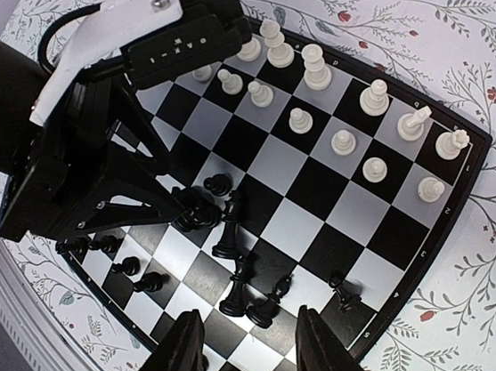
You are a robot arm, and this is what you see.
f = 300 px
### What's the forward offset of the chessboard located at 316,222 from the fingertips along the tool axis? Reply in plain English.
The gripper's remaining advance to be level with the chessboard is 3.7 inches.

### What's the forward offset of the stray black pawn located at 219,185 from the fingertips along the tool axis? Reply in plain English.
The gripper's remaining advance to be level with the stray black pawn located at 219,185 is 4.7 inches.

### To center the gripper on the stray black pawn located at 219,185, go left or right? Reply in plain English.
The stray black pawn located at 219,185 lies to the gripper's left.

